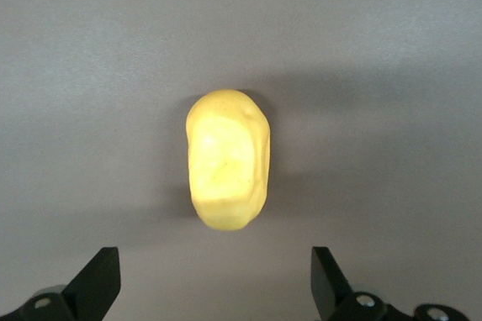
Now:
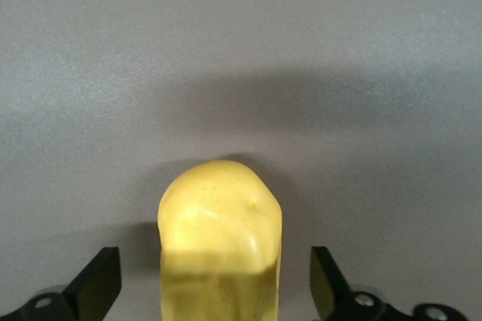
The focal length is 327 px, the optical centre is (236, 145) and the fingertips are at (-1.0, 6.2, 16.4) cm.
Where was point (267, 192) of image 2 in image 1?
[258, 109]
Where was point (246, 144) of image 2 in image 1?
[247, 82]
